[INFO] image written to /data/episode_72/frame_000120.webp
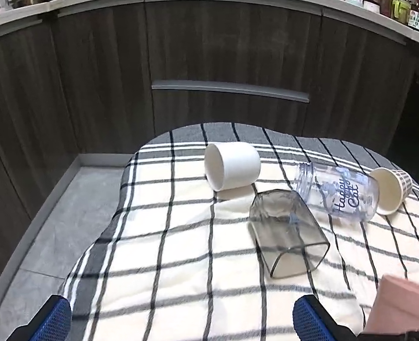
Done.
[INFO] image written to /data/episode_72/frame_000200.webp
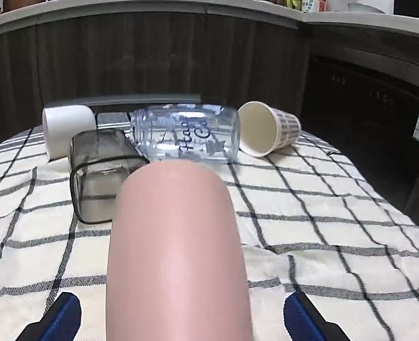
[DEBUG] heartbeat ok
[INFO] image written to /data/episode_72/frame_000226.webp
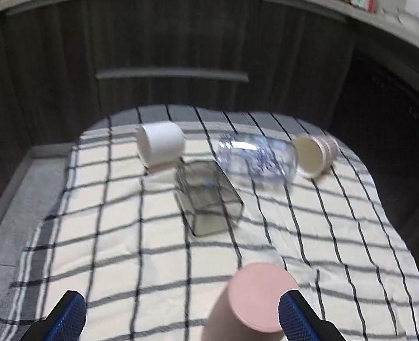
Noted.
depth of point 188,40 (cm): 92.3
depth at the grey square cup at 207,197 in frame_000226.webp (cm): 37.1
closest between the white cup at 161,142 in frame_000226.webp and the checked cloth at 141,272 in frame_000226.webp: checked cloth
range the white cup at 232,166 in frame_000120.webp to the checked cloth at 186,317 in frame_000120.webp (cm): 20.1
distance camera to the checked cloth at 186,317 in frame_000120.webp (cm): 23.7
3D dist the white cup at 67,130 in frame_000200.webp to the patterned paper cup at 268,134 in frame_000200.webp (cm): 25.6
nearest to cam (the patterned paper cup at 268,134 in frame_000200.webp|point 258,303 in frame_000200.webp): point 258,303 in frame_000200.webp
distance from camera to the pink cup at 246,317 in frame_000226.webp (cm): 16.0
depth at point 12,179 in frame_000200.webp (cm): 26.3
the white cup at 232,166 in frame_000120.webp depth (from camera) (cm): 36.1
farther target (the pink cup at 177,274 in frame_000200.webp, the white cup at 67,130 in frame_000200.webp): white cup
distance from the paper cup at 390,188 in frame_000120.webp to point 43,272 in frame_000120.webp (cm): 102.1
